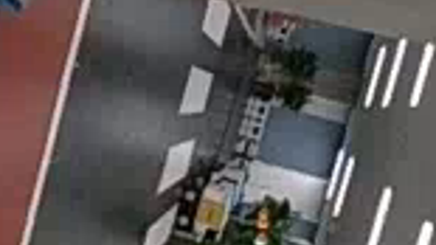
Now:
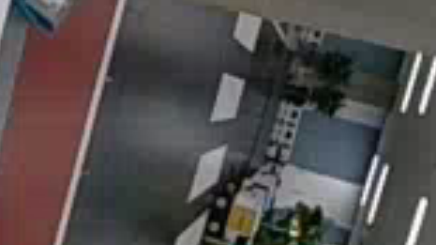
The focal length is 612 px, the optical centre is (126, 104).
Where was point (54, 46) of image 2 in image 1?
[22, 27]
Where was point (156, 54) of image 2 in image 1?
[122, 45]
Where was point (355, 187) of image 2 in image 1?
[321, 181]
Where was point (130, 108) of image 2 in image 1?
[98, 98]
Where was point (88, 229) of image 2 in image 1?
[58, 218]
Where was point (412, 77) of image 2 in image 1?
[376, 69]
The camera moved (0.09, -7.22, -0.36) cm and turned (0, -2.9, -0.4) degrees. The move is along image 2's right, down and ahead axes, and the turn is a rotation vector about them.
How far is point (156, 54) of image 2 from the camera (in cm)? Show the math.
Same point in image 1: (122, 45)
Lens distortion: small
Without the rotation = (122, 45) rotated by (0, 2.9, 0.4) degrees = (153, 45)
Parallax in y = 45 − 54 = -9 px, too small to triangulate
Depth ≈ 400.1 cm
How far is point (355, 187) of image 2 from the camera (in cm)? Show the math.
Same point in image 1: (321, 181)
Lens distortion: small
Without the rotation = (321, 181) rotated by (0, 2.9, 0.4) degrees = (355, 184)
Parallax in y = 184 − 187 = -3 px, too small to triangulate
Depth ≈ 1129.0 cm
